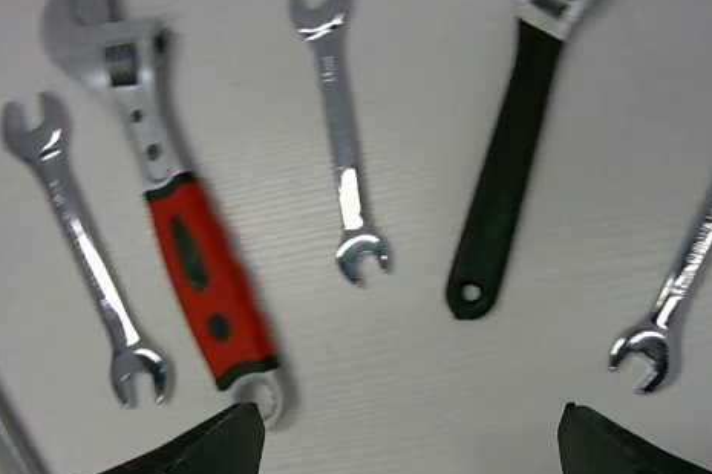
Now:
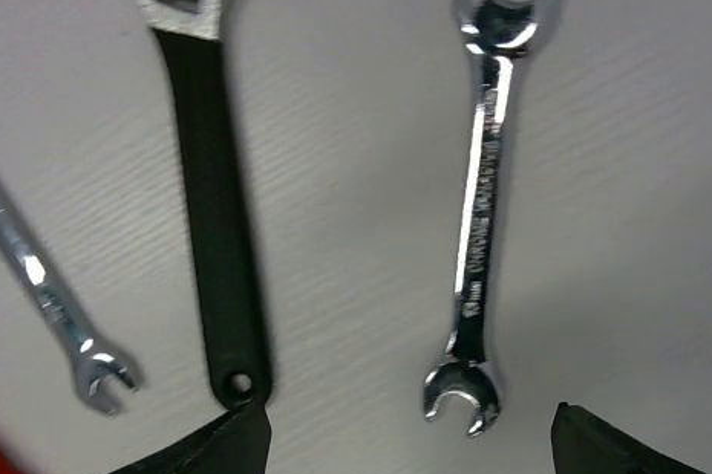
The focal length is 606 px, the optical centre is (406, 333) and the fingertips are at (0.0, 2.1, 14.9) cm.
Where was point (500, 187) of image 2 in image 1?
out of view
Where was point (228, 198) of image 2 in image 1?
[526, 153]
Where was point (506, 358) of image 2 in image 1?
[687, 338]
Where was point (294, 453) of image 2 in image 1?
[488, 363]
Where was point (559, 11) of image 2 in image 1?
out of view
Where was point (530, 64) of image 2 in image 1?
out of view
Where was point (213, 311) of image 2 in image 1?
[473, 232]
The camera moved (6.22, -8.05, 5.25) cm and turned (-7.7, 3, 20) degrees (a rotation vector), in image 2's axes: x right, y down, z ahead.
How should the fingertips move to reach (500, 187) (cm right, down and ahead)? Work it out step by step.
Same point in image 1: out of view, so can't triangulate
Depth ≈ 19.6 cm
Right of the camera = (x - centre x) × depth / focal length = (500 - 406) × 19.6 / 606 = 3.0 cm
Down from the camera = (y - centre y) × depth / focal length = (187 - 333) × 19.6 / 606 = -4.7 cm
From the fingertips = (right, down, depth) - fingertips = (3.0, -4.7, 19.6) - (0.0, 2.1, 14.9) = (3.0, -6.8, 4.7) cm
Between the fingers? no
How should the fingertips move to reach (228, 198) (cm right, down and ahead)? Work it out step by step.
Same point in image 1: (526, 153)
Lens distortion: small
With the camera's turn undone = (526, 153) rotated by (7.7, -3, -20) degrees = (413, 36)
Shift in x = 413 - 228 = 185 px
Pixels from centre = 413 - 406 = 7 px
Depth = (focal length × move right - pixels from centre × move ahead) / shift = (606 × 6.22 - 7 × 5.25) / 185 = (3769.32 - 36.75) / 185 = 3732.57 / 185 = 20.2 cm
Right of the camera = (x - centre x) × depth / focal length = (228 - 406) × 20.2 / 606 = -5.9 cm
Down from the camera = (y - centre y) × depth / focal length = (198 - 333) × 20.2 / 606 = -4.5 cm
From the fingertips = (right, down, depth) - fingertips = (-5.9, -4.5, 20.2) - (0.0, 2.1, 14.9) = (-5.9, -6.6, 5.3) cm
Between the fingers? no
